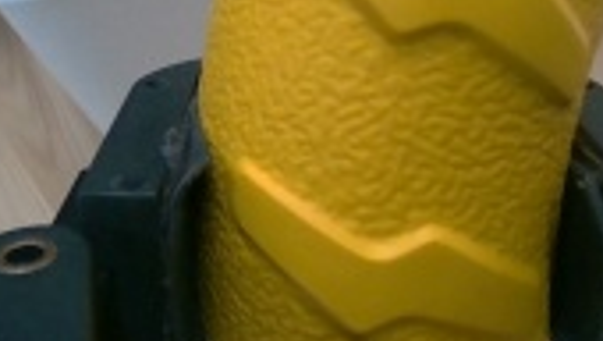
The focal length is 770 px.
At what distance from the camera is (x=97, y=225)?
0.235 feet

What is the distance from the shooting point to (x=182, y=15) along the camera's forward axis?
0.779 ft

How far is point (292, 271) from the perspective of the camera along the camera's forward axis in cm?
7.2

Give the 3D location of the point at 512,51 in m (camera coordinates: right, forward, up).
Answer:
(0.018, 0.065, 0.010)

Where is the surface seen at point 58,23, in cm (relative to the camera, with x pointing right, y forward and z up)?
(-7.3, 22.8, 4.4)

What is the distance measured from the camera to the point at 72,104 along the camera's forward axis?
1.388ft

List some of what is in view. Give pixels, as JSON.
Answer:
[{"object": "yellow ring", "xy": [399, 133]}]

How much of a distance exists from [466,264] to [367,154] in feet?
0.04

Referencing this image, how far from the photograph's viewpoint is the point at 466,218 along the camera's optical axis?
7.0 centimetres

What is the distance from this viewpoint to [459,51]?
0.06 metres

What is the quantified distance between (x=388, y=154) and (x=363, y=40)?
0.01m

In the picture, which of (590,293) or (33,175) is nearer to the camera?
(590,293)

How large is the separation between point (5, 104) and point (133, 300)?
0.41 meters

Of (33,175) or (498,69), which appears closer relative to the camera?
(498,69)

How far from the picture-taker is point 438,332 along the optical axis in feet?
0.24

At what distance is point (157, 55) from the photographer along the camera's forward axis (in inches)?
9.68
